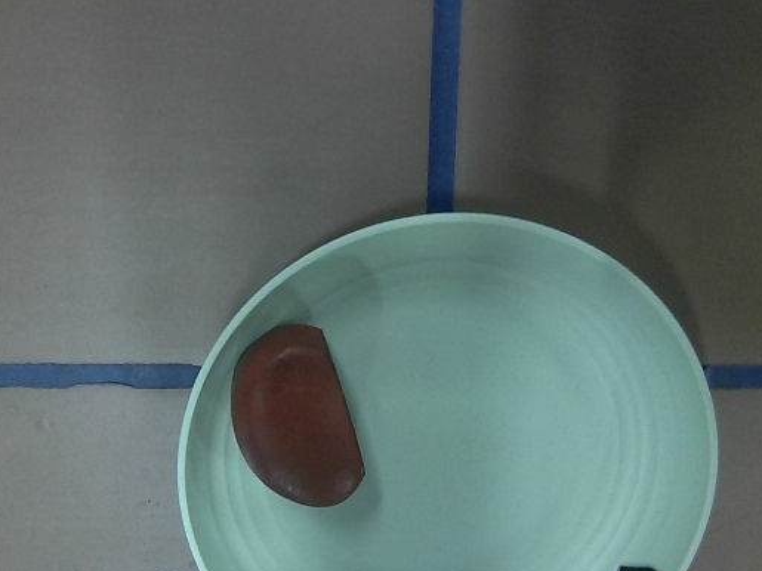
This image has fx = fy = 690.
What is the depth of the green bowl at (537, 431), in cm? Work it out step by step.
Physical span ≈ 19.7 cm
Opposite edges: (178, 454), (718, 454)
Span in the image = 718 - 178 = 540 px
Distance from the camera = focal length · physical span / span in the image = 690 · 19.7 / 540 = 25.2 cm
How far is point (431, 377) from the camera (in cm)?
26.5
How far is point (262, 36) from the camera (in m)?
0.239
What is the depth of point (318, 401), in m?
0.231
